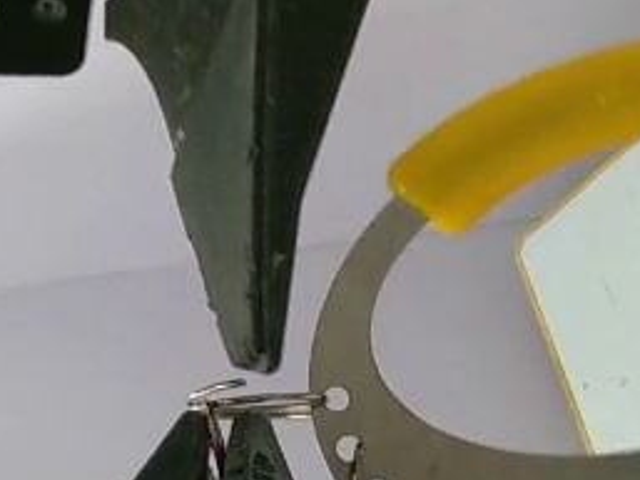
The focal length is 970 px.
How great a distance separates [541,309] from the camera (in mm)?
881

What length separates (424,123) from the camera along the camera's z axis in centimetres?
87.9

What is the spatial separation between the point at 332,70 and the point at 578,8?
712 mm

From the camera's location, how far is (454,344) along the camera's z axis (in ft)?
2.944

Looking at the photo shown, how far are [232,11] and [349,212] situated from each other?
0.796 m

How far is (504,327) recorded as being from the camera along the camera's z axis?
91.0 cm

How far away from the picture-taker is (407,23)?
2.607 feet

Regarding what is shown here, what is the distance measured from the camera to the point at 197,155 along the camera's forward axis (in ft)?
0.555

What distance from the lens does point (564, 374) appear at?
840mm

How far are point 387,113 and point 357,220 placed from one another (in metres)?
0.135

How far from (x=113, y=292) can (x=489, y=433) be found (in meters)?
0.382

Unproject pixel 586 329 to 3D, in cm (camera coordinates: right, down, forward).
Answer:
(22.6, 7.7, 83.0)

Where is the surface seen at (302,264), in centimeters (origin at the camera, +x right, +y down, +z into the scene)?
(-1.8, 2.5, 96.0)

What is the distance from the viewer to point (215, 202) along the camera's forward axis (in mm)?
162

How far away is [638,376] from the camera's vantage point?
77.4 centimetres

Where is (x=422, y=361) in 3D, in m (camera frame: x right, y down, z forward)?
(0.092, 0.112, 0.885)

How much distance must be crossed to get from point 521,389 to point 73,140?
17.71 inches
